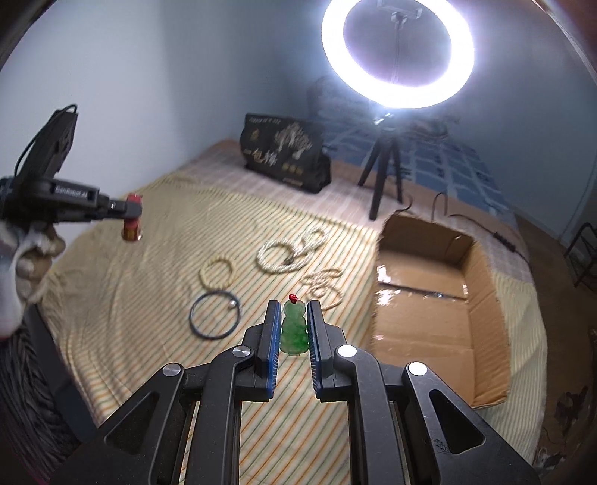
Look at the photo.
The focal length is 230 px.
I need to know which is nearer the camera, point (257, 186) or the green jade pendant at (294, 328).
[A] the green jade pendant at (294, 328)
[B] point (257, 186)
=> [A] the green jade pendant at (294, 328)
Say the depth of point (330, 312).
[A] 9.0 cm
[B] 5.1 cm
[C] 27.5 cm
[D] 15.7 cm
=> [C] 27.5 cm
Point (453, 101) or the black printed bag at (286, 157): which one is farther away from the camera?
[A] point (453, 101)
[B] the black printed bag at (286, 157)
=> [A] point (453, 101)
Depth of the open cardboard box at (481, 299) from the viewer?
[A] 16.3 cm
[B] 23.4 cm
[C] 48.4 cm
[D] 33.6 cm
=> [B] 23.4 cm
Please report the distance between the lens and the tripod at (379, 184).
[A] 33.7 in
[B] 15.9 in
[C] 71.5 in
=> [B] 15.9 in
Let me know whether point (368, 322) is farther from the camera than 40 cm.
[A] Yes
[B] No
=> [B] No
